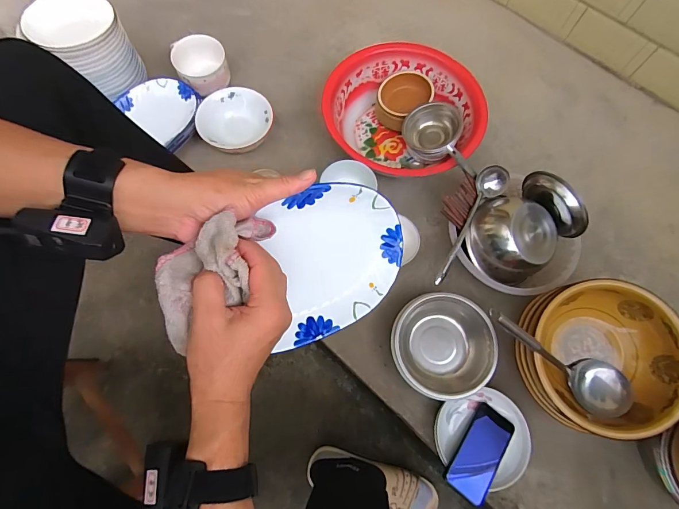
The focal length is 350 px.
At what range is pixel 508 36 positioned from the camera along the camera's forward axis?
1.06 metres

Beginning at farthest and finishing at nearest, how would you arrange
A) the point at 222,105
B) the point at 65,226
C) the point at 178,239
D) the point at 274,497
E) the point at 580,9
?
the point at 580,9 → the point at 222,105 → the point at 274,497 → the point at 178,239 → the point at 65,226

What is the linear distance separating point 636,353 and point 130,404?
0.97 m

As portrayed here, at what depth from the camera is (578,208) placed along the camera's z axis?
69.5 cm

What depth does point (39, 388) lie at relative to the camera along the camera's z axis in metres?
0.38

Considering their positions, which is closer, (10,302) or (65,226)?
(65,226)

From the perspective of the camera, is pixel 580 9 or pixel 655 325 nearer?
pixel 655 325

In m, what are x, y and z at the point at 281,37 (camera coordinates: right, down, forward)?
(-0.172, -0.647, 1.055)

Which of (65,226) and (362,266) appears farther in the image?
(362,266)

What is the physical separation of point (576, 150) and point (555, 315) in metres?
0.53

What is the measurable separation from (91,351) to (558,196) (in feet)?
3.44

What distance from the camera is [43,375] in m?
0.38

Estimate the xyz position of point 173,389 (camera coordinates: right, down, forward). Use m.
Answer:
(-0.365, 0.298, 0.781)

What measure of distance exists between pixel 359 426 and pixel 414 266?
0.37 m

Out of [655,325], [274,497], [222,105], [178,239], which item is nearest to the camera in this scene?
[178,239]

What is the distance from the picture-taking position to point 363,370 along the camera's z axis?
726 mm

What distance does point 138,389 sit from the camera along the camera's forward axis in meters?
0.77

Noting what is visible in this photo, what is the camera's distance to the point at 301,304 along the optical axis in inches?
17.10

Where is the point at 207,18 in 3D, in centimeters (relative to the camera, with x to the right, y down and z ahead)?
(-38.2, -68.0, 102.1)

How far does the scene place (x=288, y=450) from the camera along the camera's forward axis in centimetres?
74.0

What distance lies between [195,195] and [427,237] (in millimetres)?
621

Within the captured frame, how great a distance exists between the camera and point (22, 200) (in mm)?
292

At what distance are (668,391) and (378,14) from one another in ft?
3.85
